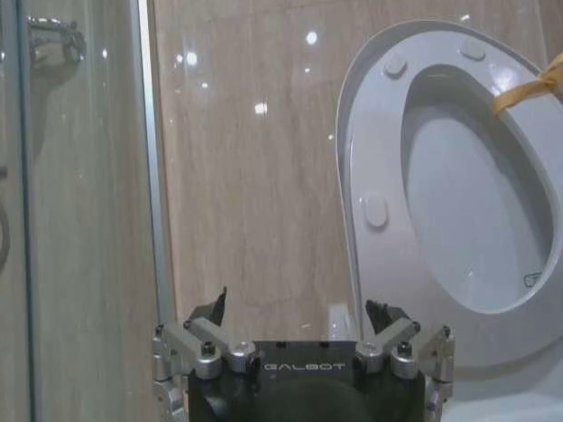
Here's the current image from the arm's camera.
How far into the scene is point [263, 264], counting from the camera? 75.2 cm
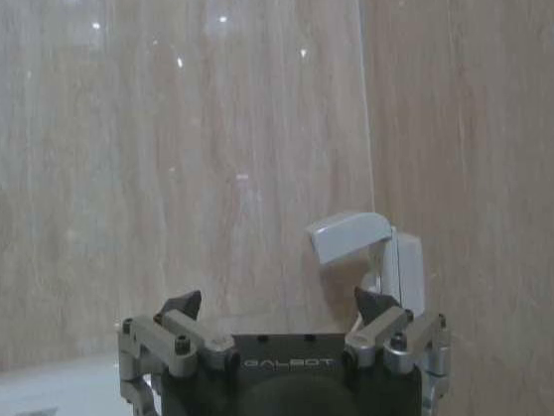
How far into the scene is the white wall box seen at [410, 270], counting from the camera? 46.0 cm
